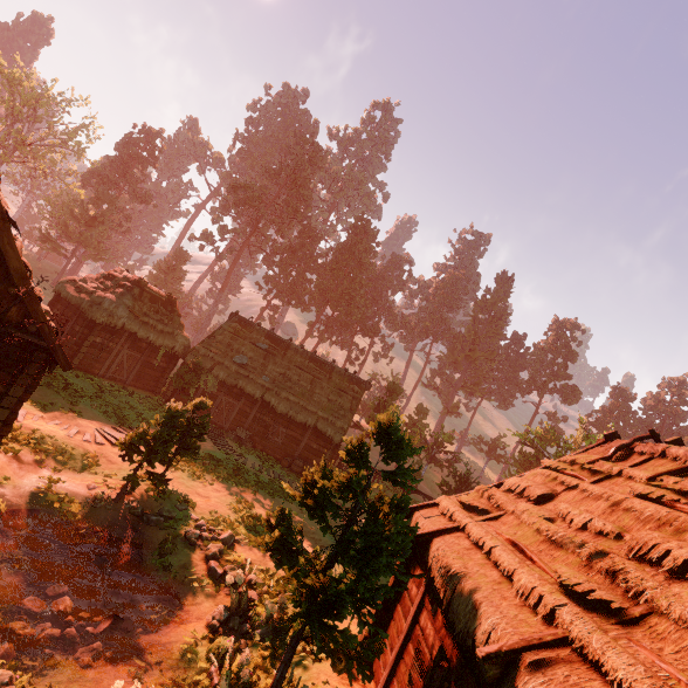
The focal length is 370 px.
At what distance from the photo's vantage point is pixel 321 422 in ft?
83.9

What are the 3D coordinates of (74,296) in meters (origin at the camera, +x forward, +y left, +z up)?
(22.53, 16.21, 2.88)

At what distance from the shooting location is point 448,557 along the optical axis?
7.09 meters

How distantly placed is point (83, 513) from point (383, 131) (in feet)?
279

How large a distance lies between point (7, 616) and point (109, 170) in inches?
2250

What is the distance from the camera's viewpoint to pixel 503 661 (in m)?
4.42

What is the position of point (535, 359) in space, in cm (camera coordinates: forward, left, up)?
(6583, -3371, -269)

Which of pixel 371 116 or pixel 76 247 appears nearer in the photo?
pixel 76 247

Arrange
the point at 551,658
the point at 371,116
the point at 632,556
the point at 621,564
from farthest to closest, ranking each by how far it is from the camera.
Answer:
1. the point at 371,116
2. the point at 632,556
3. the point at 621,564
4. the point at 551,658

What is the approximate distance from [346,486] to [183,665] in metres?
5.62

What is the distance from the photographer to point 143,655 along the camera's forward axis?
819 centimetres

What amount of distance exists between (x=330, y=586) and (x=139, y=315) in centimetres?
2213

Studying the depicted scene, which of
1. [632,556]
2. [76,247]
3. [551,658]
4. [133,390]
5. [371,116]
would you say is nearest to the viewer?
[551,658]

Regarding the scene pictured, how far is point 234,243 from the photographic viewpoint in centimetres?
7383

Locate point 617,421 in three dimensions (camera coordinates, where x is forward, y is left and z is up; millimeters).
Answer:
(61107, -44533, -12584)

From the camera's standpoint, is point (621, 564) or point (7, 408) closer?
point (621, 564)

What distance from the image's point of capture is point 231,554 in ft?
40.3

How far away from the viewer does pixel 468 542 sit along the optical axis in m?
7.79

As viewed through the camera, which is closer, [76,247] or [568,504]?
[568,504]

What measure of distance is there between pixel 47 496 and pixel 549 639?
41.6 ft

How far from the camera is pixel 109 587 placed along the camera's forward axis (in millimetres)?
9606

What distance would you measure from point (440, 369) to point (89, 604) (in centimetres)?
5821

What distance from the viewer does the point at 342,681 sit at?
331 inches
